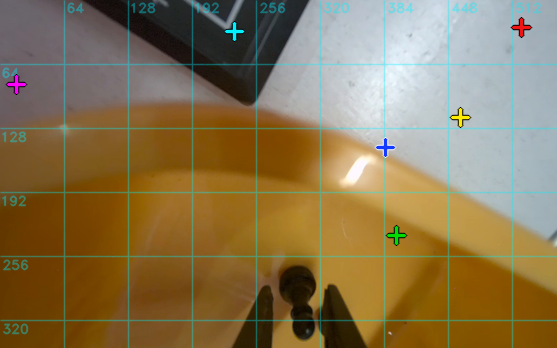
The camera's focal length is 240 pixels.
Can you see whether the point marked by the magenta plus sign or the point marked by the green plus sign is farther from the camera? point marked by the green plus sign
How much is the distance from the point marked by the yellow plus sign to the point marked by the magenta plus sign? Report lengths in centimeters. 15.4
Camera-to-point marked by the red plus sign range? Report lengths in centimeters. 8.0
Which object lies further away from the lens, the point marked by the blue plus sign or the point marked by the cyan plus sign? point marked by the blue plus sign
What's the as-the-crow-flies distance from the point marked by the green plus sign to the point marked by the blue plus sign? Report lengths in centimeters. 3.8
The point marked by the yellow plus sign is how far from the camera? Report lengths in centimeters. 9.1
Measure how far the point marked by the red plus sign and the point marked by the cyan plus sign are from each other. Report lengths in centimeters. 10.3
